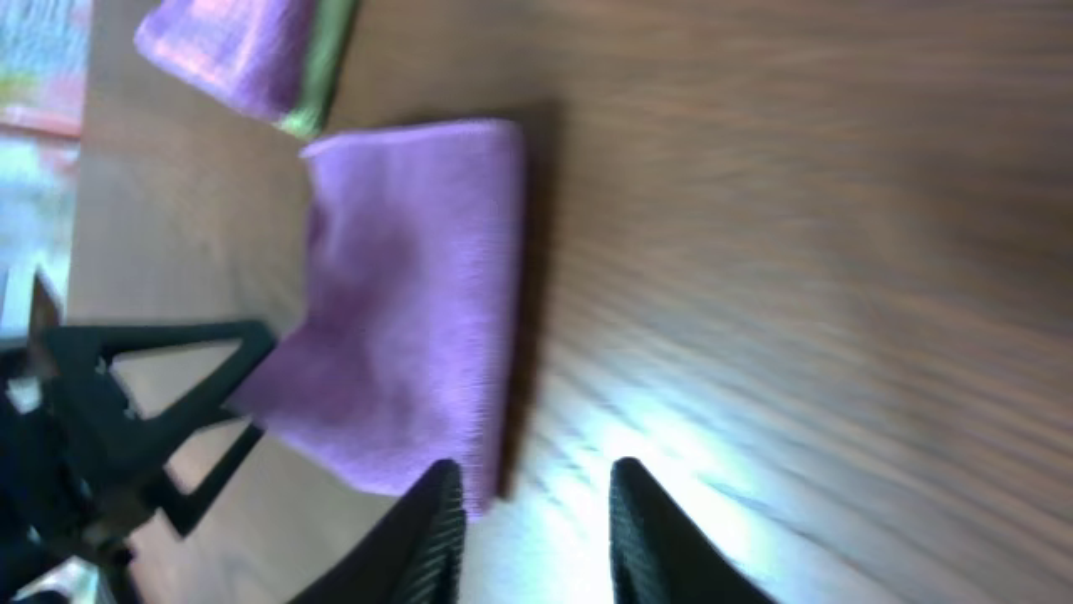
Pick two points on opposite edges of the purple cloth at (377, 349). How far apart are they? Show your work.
Physical size ≈ 15.2 cm
Opposite edges: (359, 488), (406, 127)
Size in the image = √((406 − 359)² + (488 − 127)²) = 364 px
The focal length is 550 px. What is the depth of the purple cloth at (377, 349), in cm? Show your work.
Distance from the camera = focal length × physical size / size in the image = 550 × 15.2 / 364 = 23.0 cm
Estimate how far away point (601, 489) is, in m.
0.201
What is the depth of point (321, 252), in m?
0.274
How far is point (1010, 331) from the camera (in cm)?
12.9
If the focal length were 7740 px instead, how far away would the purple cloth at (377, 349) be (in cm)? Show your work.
Distance from the camera = focal length × physical size / size in the image = 7740 × 15.2 / 364 = 323.2 cm
